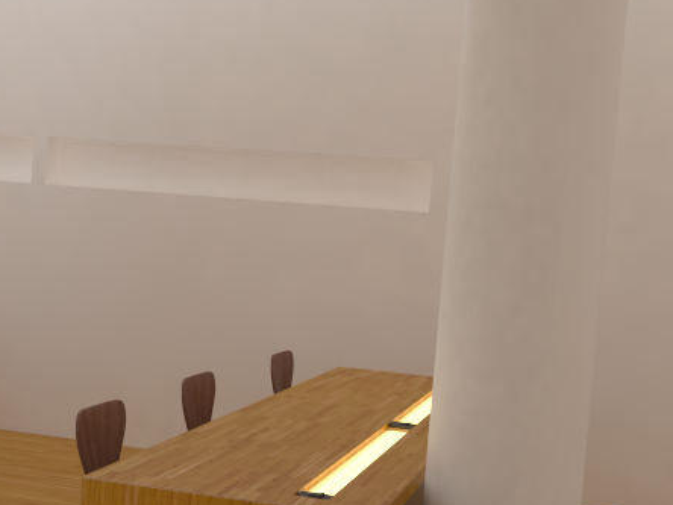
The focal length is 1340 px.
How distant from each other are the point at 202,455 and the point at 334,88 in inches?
137

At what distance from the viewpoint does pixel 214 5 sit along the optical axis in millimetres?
7083

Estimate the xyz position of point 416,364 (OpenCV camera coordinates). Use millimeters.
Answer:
(399, 570, 6875)

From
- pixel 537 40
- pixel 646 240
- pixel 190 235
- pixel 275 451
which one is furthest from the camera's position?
pixel 190 235

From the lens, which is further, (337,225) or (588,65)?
(337,225)

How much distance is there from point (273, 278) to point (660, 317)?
1.93 metres

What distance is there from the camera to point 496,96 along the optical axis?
3.59 meters

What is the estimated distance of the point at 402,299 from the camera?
22.6 feet

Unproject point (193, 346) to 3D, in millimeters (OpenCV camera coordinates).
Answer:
(-764, 501, 7118)

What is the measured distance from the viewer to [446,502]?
364 cm

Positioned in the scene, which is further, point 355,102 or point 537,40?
point 355,102

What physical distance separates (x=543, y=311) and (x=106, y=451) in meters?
1.42

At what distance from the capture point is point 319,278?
698 cm

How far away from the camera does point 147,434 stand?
23.5 feet

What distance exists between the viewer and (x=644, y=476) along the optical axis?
6.65 metres

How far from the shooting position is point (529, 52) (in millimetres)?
3550

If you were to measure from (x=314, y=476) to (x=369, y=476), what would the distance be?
0.55 ft

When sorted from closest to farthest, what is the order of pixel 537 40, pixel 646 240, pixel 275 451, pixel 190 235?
1. pixel 537 40
2. pixel 275 451
3. pixel 646 240
4. pixel 190 235

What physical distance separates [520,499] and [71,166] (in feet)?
14.9

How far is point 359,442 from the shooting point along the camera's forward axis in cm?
429

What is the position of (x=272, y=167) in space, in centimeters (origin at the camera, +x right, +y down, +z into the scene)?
(-35, -46, 725)

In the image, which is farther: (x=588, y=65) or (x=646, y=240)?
(x=646, y=240)

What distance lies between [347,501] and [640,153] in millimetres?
3742
